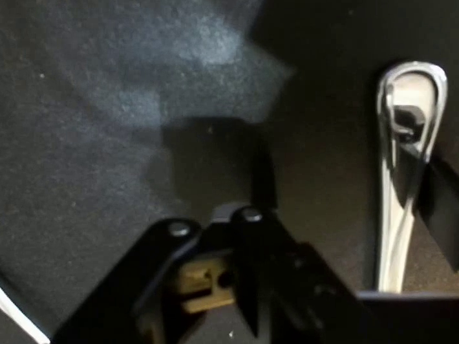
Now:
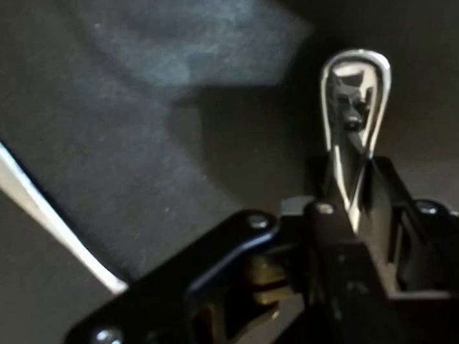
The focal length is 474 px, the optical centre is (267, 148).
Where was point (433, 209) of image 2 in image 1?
on the gripper
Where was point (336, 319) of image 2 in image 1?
on the gripper
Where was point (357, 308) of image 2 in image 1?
on the gripper
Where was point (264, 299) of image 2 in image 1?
on the gripper
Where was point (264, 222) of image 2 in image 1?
on the gripper
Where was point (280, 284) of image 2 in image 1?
on the gripper
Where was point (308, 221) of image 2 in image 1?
on the gripper
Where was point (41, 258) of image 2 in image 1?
out of view
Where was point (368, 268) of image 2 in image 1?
on the gripper
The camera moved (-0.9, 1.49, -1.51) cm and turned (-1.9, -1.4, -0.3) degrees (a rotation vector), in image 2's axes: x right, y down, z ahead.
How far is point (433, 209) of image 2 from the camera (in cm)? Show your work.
Same point in image 1: it moves with the camera, so can't triangulate
Estimated depth ≈ 12.7 cm
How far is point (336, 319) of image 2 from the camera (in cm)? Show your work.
Same point in image 1: it moves with the camera, so can't triangulate
Estimated depth ≈ 7.8 cm
